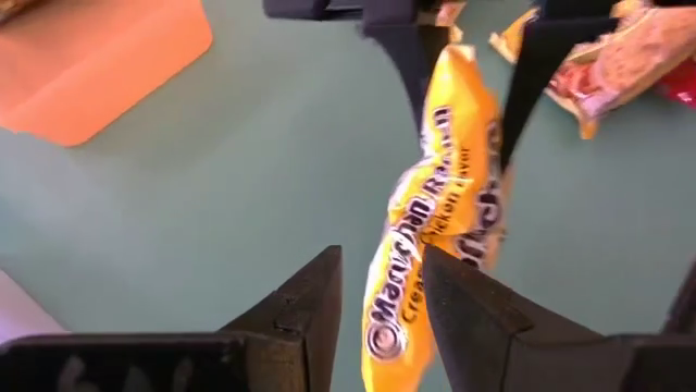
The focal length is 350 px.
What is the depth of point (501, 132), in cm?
14.4
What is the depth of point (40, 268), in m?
0.276
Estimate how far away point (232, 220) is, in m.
0.281
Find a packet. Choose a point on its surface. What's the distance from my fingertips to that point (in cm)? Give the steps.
Where the fingertips would meet: at (383, 261), depth ≈ 11.0 cm
Packet: at (448, 196), depth ≈ 12.4 cm
Forward = object depth - fingertip depth = 12.4 - 11.0 = 1.4 cm
Right of the fingertips ≈ 2.4 cm
Down from the fingertips ≈ -2.0 cm
Total distance = sqrt(forward^2 + right^2 + down^2) = sqrt(1.4^2 + 2.4^2 + (-2.0)^2) = 3.4 cm
